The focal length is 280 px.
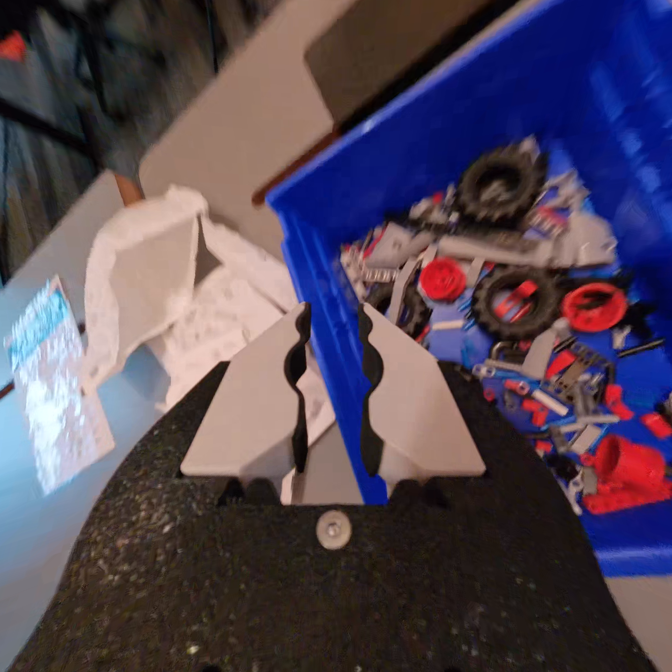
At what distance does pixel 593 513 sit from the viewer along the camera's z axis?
0.193 meters

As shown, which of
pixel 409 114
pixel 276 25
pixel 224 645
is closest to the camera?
pixel 224 645

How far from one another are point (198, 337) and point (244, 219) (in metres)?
0.146

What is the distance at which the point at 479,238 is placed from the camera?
0.214m

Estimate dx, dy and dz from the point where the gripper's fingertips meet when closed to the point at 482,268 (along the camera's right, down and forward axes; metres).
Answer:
(0.118, -0.040, 0.075)

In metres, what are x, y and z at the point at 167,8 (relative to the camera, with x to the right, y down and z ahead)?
(-0.836, -1.626, 1.398)

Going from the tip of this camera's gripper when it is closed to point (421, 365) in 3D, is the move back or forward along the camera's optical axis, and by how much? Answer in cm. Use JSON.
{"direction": "back", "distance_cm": 5.8}

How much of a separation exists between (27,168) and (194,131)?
2.708 m

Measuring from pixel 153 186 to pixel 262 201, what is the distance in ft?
0.628

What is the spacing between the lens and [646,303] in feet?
0.598

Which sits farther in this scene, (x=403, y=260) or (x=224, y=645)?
(x=403, y=260)

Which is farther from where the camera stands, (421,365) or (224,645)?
(421,365)

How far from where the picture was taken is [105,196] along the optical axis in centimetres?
38.7

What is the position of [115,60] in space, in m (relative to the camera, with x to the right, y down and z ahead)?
(-1.224, -1.530, 1.564)

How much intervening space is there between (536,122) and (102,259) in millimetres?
436

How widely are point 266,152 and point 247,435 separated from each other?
1.121ft

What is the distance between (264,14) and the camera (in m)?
1.176

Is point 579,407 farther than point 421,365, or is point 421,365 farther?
point 579,407

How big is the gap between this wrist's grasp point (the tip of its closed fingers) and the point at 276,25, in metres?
0.367

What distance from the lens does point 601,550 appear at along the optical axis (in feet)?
0.546

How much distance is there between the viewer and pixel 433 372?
3.59 inches

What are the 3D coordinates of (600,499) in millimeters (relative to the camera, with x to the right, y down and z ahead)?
(177, 109, 188)

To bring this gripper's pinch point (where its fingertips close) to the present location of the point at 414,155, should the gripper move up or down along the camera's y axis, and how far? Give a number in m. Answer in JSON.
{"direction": "up", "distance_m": 0.111}

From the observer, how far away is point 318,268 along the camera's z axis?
218 millimetres

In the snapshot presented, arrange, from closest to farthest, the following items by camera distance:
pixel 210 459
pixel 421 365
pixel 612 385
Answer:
pixel 210 459 → pixel 421 365 → pixel 612 385

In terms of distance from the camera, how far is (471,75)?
15.3 cm
